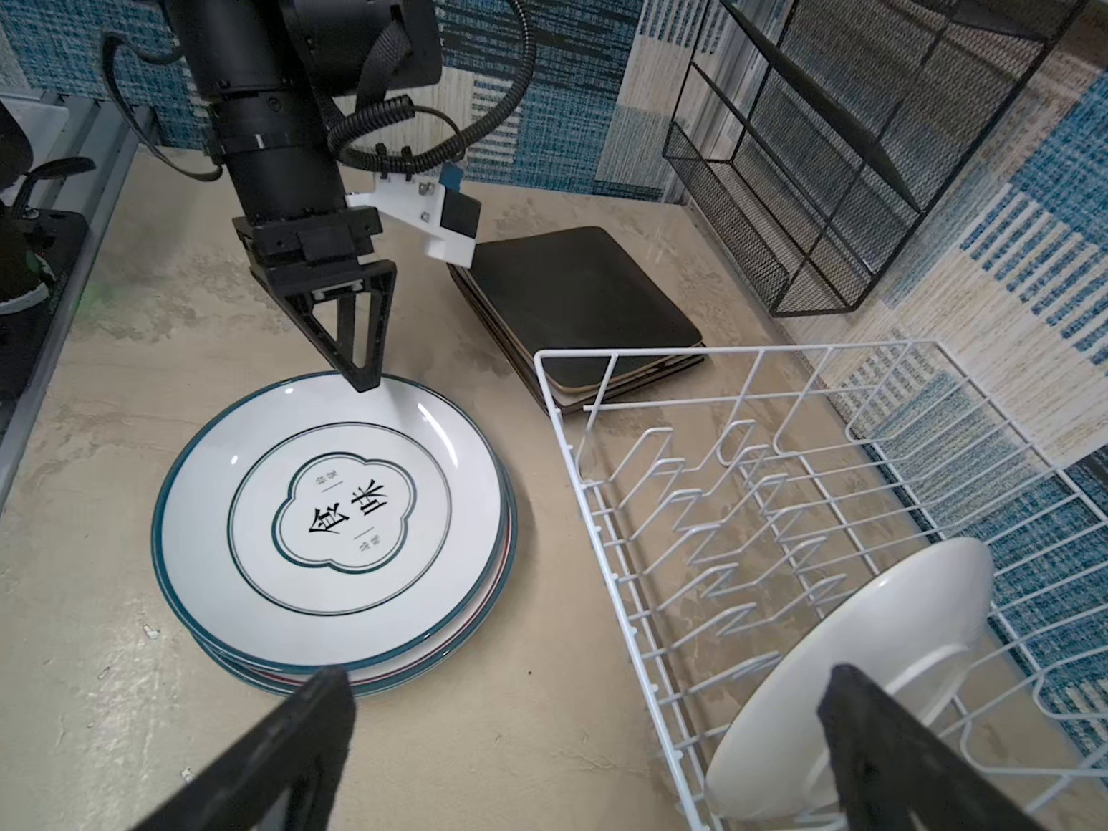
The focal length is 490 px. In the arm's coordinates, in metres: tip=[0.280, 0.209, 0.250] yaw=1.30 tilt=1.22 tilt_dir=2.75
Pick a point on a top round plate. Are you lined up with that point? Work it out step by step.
Top round plate: at (326, 521)
Spot straight below the gripper: (454, 823)
Error right in the image ~ -0.112 m
Error up in the image ~ 0.152 m
Image right, in the arm's axes = (cos(yaw), sin(yaw)) = (cos(1.30), sin(1.30)) = (0.267, 0.964)
Image up, in the arm's axes = (-sin(yaw), cos(yaw)) = (-0.964, 0.267)
Move = error right * image right + error up * image up = -0.112 * (0.267, 0.964) + 0.152 * (-0.964, 0.267) = (-0.176, -0.067) m
New position = tip + move = (0.280, 0.209) + (-0.176, -0.067) = (0.104, 0.142) m
Distance to move = sqrt((-0.176)**2 + (-0.067)**2) = 0.188 m
Lined up (within 0.02 m)? 0.188 >= 0.02, so no
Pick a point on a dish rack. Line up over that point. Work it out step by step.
Dish rack: at (760, 488)
Spot straight below the gripper: (454, 823)
Error right in the image ~ 0.249 m
Error up in the image ~ 0.243 m
Image right, in the arm's axes = (cos(yaw), sin(yaw)) = (cos(1.30), sin(1.30)) = (0.267, 0.964)
Image up, in the arm's axes = (-sin(yaw), cos(yaw)) = (-0.964, 0.267)
Move = error right * image right + error up * image up = 0.249 * (0.267, 0.964) + 0.243 * (-0.964, 0.267) = (-0.168, 0.305) m
New position = tip + move = (0.280, 0.209) + (-0.168, 0.305) = (0.112, 0.514) m
Distance to move = sqrt((-0.168)**2 + 0.305**2) = 0.348 m
Lined up before moving (within 0.02 m)? 0.348 >= 0.02, so no
